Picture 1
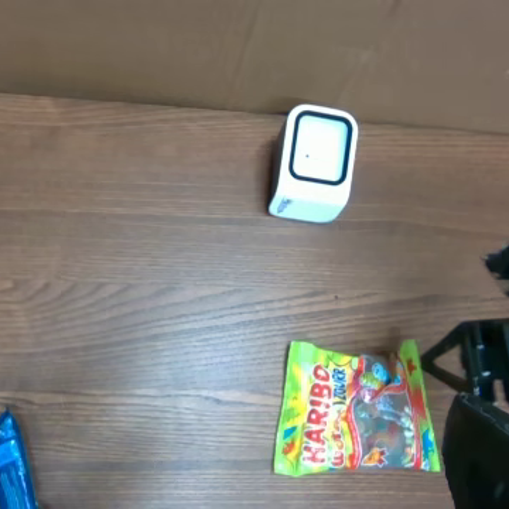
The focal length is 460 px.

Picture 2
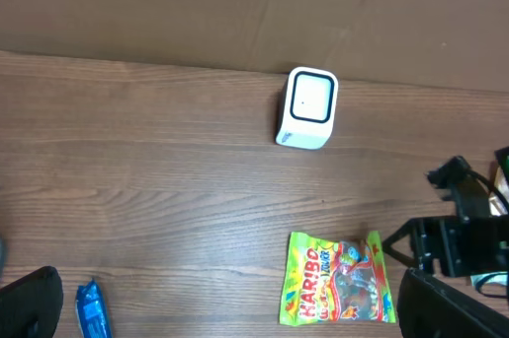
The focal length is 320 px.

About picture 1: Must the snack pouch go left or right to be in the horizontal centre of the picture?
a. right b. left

b

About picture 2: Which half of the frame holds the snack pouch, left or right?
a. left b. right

b

